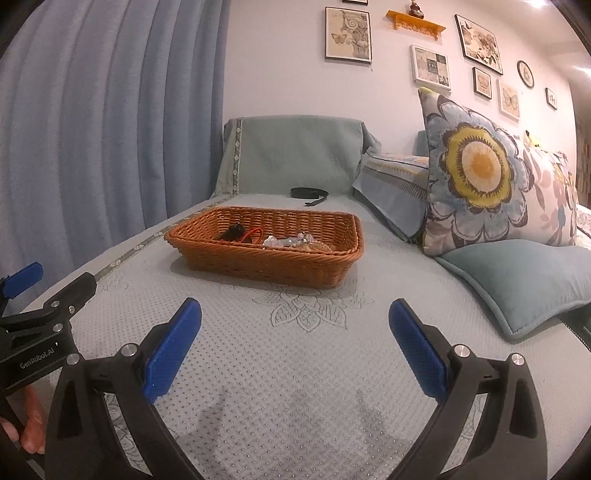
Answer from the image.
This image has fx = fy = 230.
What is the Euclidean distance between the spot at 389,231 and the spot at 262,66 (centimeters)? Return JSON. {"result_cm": 130.4}
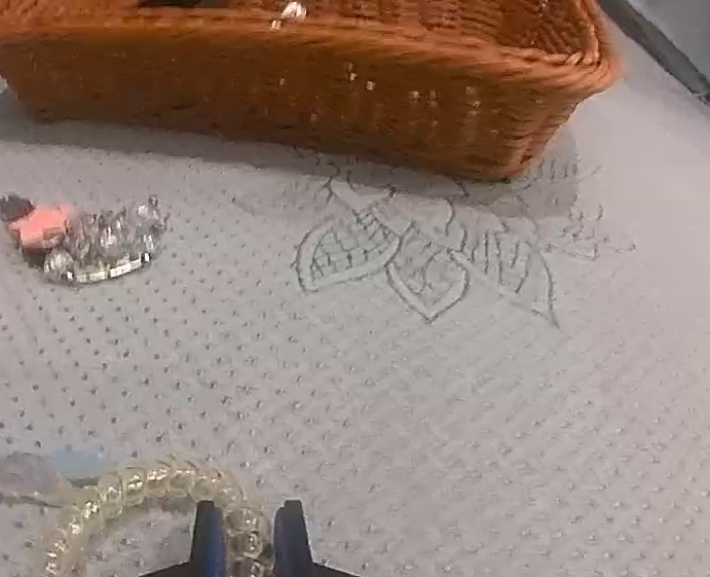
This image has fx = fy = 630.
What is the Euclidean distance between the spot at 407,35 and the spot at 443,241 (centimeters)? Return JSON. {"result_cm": 7.0}
